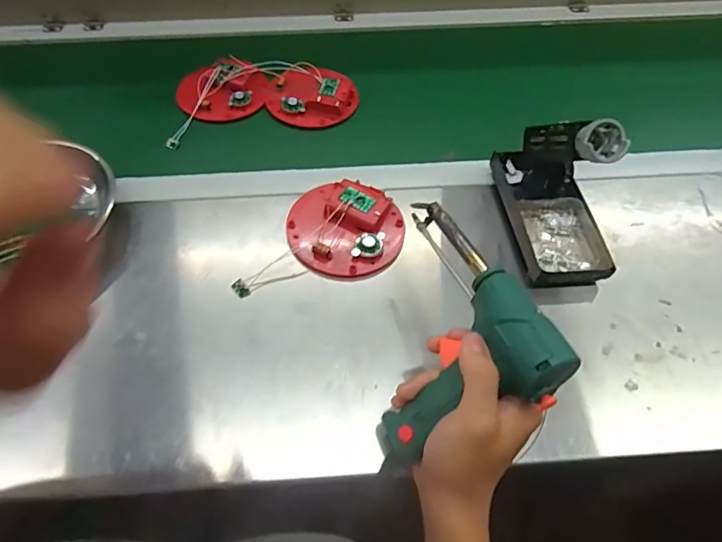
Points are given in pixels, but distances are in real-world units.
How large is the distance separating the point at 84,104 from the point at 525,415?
660 mm

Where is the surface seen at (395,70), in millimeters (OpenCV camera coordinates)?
(63, -382, 900)

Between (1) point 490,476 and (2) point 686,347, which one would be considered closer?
(1) point 490,476

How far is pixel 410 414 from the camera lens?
0.358 m

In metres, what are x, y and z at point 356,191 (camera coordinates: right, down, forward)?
(-0.006, -0.085, 0.501)

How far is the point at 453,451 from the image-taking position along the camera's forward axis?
0.317 m

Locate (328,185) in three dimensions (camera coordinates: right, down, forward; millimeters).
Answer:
(-37, -96, 527)

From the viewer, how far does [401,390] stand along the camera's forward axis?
14.18 inches

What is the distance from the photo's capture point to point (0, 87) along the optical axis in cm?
50.6

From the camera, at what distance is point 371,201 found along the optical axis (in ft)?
1.626

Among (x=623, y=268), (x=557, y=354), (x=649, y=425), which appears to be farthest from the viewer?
(x=623, y=268)

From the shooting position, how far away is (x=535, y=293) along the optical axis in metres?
0.480

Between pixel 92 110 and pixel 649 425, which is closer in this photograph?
pixel 649 425

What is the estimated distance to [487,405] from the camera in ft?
1.033

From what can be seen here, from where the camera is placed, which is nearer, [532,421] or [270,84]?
[532,421]

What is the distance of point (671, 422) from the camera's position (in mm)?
414

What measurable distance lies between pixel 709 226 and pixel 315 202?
0.428m

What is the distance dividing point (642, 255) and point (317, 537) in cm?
44.1

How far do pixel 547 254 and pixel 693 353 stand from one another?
0.494ft

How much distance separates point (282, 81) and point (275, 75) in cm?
1.4

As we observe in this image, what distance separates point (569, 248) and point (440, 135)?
21.87 inches

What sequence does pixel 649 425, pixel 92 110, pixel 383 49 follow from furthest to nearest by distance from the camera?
pixel 383 49, pixel 92 110, pixel 649 425

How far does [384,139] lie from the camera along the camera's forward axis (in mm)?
1004
